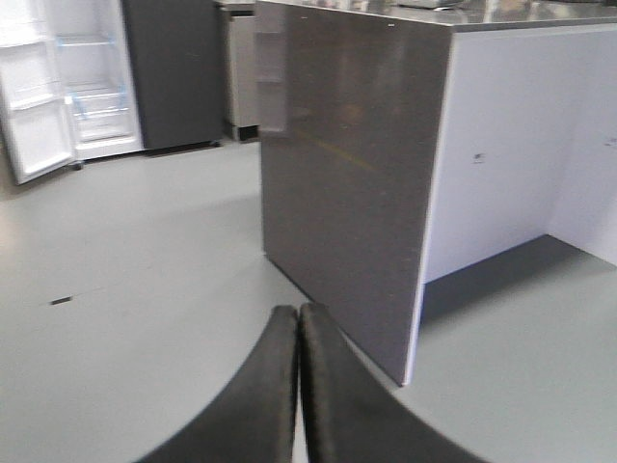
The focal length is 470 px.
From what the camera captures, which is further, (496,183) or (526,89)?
(496,183)

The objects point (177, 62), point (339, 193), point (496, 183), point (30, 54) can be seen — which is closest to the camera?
point (339, 193)

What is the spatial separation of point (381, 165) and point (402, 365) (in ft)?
1.757

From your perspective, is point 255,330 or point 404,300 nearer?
point 404,300

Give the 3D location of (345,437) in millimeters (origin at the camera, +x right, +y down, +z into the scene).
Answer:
(7, 30, 64)

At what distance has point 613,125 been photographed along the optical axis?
1.743 m

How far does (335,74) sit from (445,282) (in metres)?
0.894

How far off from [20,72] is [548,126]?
221.7 cm

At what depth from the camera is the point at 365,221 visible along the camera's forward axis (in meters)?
1.248

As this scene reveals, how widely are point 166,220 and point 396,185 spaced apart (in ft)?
4.153

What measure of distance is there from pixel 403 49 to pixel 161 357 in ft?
3.386

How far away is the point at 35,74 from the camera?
7.362 ft

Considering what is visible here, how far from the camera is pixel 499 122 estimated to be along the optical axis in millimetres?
1550

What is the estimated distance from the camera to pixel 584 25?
105.8 cm

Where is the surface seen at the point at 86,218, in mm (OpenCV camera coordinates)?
(-920, 32, 2104)

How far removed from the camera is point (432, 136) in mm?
991

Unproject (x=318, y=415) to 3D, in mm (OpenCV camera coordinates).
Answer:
(3, 31, 74)

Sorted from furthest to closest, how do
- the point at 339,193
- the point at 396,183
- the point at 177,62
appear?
the point at 177,62
the point at 339,193
the point at 396,183

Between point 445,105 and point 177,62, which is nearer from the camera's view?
point 445,105

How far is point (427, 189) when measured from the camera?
1039 mm

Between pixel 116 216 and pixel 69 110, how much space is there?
0.743 meters

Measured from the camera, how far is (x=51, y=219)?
2.093 m

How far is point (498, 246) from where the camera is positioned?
6.167 ft
